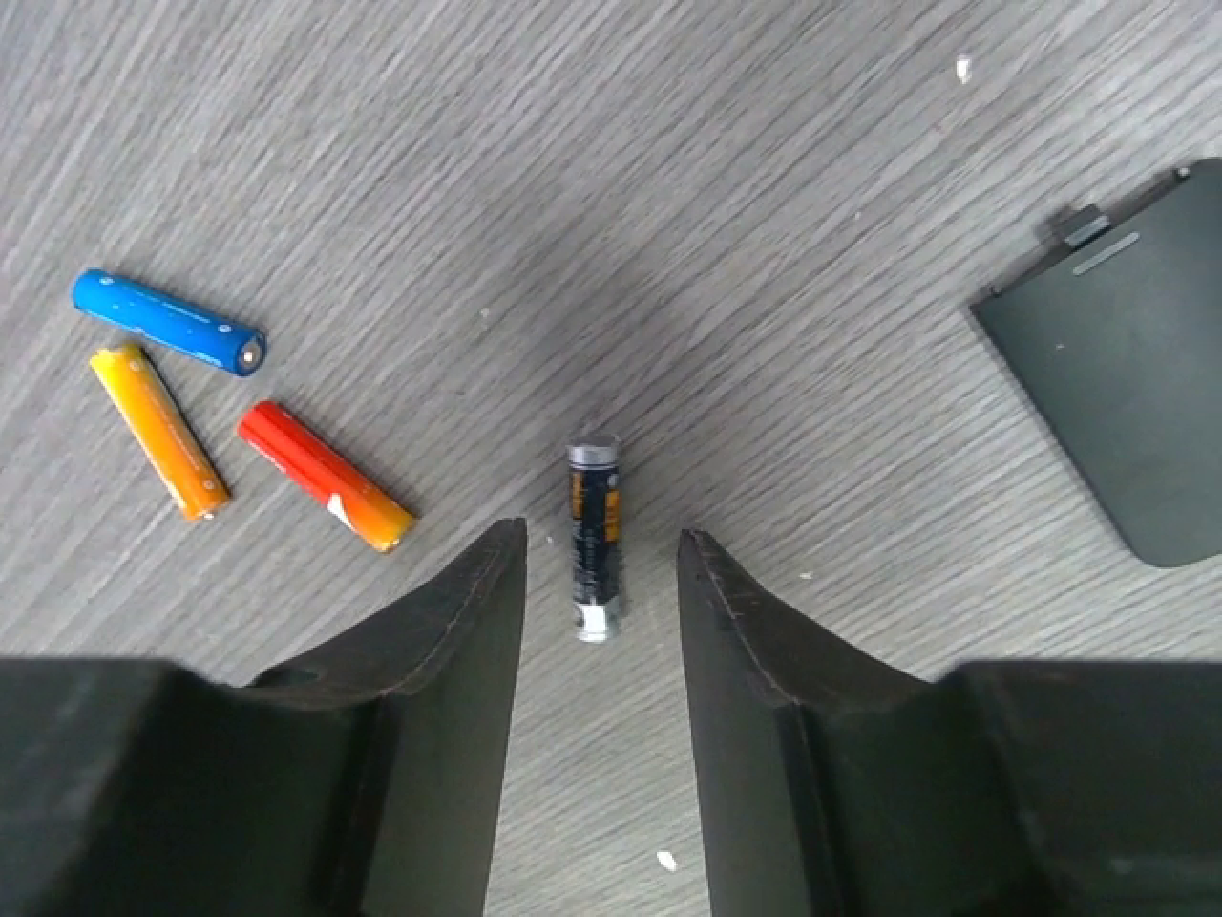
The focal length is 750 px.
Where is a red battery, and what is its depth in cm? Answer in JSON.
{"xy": [270, 428], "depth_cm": 15.9}
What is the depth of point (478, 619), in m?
0.100
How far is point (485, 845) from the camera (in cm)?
11.0
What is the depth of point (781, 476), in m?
0.142
